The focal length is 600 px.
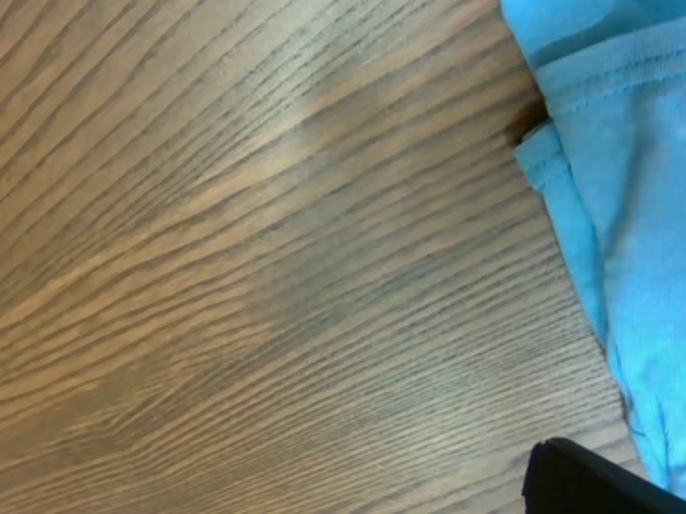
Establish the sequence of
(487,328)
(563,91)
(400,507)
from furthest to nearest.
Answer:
1. (400,507)
2. (487,328)
3. (563,91)

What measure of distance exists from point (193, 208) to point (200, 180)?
0.013 m

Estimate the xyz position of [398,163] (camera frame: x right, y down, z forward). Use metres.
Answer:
(0.019, -0.033, 0.220)

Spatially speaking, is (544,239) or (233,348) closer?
(544,239)

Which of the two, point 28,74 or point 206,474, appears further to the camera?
point 206,474

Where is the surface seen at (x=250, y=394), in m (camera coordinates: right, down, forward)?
(-0.043, 0.063, 0.271)

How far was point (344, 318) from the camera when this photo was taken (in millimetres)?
248

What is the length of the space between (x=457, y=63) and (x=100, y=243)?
16.1cm

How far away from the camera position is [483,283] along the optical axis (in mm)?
234

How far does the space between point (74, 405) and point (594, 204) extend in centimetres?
25.0

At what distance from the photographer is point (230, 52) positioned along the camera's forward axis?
21.1cm

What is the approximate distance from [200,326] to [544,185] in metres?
0.148

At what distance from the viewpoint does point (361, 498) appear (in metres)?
0.284

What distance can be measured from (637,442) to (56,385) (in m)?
0.258

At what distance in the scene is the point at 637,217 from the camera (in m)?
0.199

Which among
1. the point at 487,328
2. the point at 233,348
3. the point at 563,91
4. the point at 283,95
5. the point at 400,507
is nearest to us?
the point at 563,91

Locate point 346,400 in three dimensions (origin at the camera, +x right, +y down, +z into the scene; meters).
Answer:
(0.001, 0.062, 0.264)

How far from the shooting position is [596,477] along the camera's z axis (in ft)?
0.277

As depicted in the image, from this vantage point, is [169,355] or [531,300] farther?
[169,355]

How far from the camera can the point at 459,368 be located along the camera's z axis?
250 millimetres

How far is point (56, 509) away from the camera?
32.4 cm

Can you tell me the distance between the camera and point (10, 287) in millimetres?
267

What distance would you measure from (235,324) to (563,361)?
129 mm
